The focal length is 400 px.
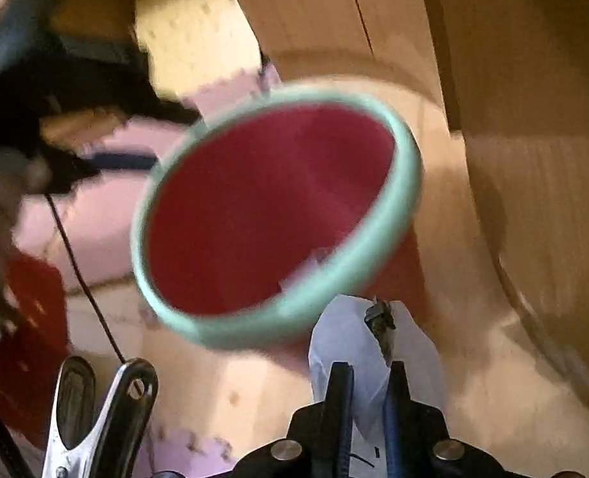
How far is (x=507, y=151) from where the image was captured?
0.375m

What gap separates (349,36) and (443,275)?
1.434ft

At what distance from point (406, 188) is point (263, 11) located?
628mm

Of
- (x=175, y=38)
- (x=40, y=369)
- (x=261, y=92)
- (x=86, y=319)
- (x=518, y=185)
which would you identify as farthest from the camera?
(x=175, y=38)

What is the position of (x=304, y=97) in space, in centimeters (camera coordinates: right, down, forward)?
(0.5, -13.2, 35.4)

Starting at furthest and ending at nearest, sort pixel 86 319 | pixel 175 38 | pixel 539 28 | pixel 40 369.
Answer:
pixel 175 38 > pixel 86 319 > pixel 40 369 > pixel 539 28

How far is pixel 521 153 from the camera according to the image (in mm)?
365

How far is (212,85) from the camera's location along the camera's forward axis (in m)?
0.982

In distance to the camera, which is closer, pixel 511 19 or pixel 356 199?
pixel 511 19

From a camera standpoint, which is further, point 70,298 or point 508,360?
point 70,298

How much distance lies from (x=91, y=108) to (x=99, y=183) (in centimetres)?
91.7

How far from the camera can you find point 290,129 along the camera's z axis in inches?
15.28

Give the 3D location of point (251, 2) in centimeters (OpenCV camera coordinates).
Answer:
(-10.4, -46.0, 67.4)

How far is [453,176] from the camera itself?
52.9cm

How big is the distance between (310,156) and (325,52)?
41.8 centimetres

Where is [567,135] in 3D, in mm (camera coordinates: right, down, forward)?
(292, -122, 349)

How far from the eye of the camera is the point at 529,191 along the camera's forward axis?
33.7 cm

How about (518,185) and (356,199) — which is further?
(356,199)

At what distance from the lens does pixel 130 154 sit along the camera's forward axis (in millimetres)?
251

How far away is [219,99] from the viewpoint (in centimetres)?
91.2

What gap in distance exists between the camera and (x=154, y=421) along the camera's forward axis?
51.0cm

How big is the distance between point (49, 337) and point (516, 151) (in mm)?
607

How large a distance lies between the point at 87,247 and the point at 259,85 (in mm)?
541
